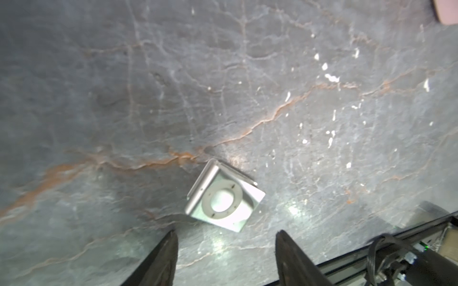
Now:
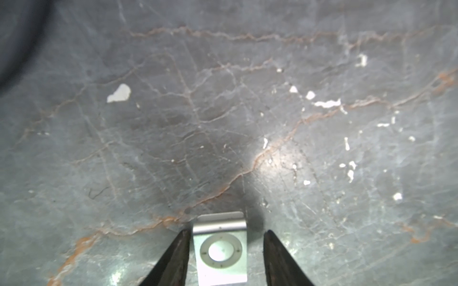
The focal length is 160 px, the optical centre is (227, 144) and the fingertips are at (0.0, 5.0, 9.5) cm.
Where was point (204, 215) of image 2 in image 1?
[221, 157]
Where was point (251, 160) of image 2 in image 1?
[274, 109]
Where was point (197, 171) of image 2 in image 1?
[229, 107]
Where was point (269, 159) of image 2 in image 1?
[286, 113]
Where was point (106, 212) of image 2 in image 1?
[110, 133]
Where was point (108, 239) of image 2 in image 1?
[101, 173]
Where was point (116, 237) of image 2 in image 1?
[114, 170]
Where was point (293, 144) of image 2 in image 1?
[305, 104]
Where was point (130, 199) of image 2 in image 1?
[148, 122]
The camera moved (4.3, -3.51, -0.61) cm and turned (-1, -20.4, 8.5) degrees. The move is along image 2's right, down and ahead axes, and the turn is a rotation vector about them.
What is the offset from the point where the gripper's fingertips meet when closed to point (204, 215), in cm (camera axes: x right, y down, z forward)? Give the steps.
In image 1: (221, 157)
Lens distortion: small
With the camera's turn undone = (221, 157) rotated by (1, 20.4, -8.5) degrees = (281, 151)
Disparity in x = 281 - 204 = 77 px
Pixels from centre = 281 - 227 = 54 px
Depth = (focal length * move right - pixels from centre * move ahead) / disparity = (160 * 4.3 - 54 * (-0.61)) / 77 = (688 - (-32.94)) / 77 = 720.94 / 77 = 9.4 cm
Right of the camera ≈ -1.4 cm
Down from the camera ≈ 3.9 cm
From the fingertips = (right, down, depth) - fingertips = (-1.4, 3.9, 9.4) - (0.0, 5.0, 9.5) = (-1.4, -1.1, -0.1) cm
Between the fingers? maybe
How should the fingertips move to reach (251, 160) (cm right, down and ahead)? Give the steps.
In image 1: (274, 109)
Lens distortion: small
With the camera's turn undone = (274, 109) rotated by (1, 20.4, -8.5) degrees = (339, 86)
Disparity in x = 339 - 251 = 88 px
Pixels from centre = 339 - 227 = 112 px
Depth = (focal length * move right - pixels from centre * move ahead) / disparity = (160 * 4.3 - 112 * (-0.61)) / 88 = (688 - (-68.32)) / 88 = 756.32 / 88 = 8.6 cm
Right of the camera = (x - centre x) * depth / focal length = (251 - 227) * 8.6 / 160 = 1.3 cm
Down from the camera = (y - centre y) * depth / focal length = (160 - 144) * 8.6 / 160 = 0.9 cm
From the fingertips = (right, down, depth) - fingertips = (1.3, 0.9, 8.6) - (0.0, 5.0, 9.5) = (1.3, -4.1, -0.9) cm
Between the fingers? no
